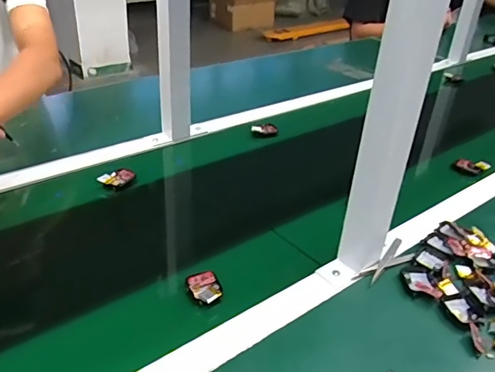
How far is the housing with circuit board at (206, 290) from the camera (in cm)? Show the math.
Edges: (197, 273), (211, 304)
Actual span across the view ~ 4.0 cm
Span in pixels = sqrt((211 - 197)**2 + (304 - 273)**2) = 34 px
Focal length ~ 470 px
Depth = focal length * actual span / span in pixels = 470 * 4.0 / 34 = 55.3 cm
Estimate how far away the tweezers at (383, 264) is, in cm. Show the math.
Edges: (353, 280), (399, 238)
Actual span across the view ~ 8.0 cm
Span in pixels = sqrt((399 - 353)**2 + (280 - 238)**2) = 62 px
Depth = focal length * actual span / span in pixels = 470 * 8.0 / 62 = 60.6 cm
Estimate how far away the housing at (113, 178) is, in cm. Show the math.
Edges: (101, 183), (135, 173)
Actual span across the view ~ 5.6 cm
Span in pixels = sqrt((135 - 101)**2 + (183 - 173)**2) = 35 px
Depth = focal length * actual span / span in pixels = 470 * 5.6 / 35 = 75.2 cm
